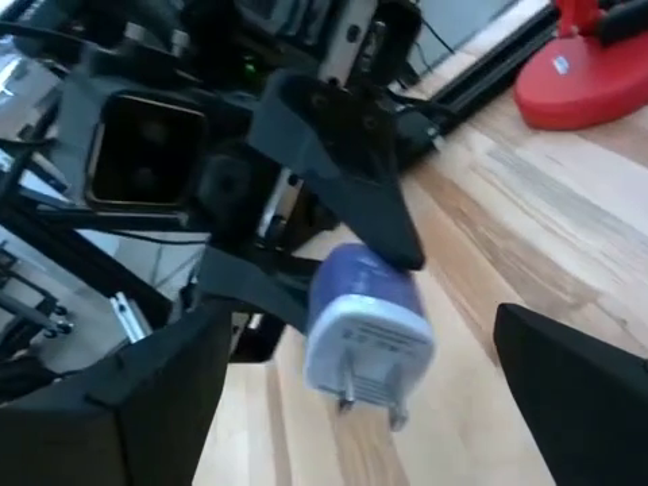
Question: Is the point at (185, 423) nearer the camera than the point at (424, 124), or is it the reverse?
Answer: The point at (185, 423)

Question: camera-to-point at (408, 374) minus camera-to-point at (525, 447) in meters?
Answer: -0.147 m

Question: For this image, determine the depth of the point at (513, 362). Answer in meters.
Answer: 0.098 m

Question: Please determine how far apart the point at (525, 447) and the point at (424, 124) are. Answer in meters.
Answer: 0.371 m

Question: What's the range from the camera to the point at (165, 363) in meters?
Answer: 0.072 m

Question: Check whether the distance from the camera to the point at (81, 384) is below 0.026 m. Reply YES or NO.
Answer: NO

